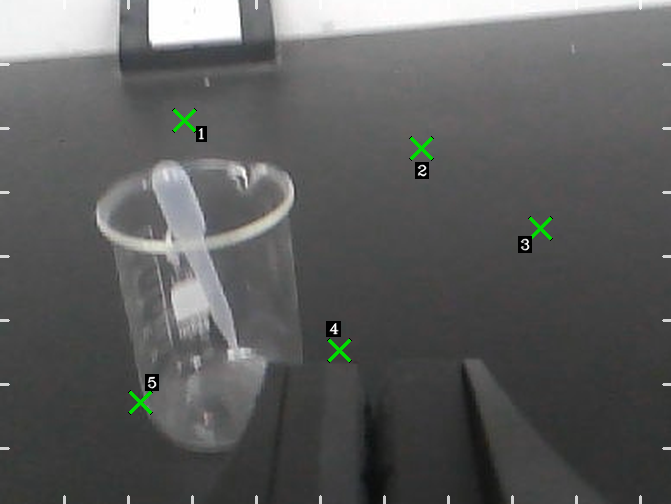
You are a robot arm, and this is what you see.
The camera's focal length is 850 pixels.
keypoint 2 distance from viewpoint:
0.605 m
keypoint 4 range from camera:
0.402 m
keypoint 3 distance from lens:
0.489 m
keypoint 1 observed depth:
0.692 m
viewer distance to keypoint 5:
0.385 m
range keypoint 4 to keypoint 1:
0.350 m
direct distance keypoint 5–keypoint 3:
0.242 m
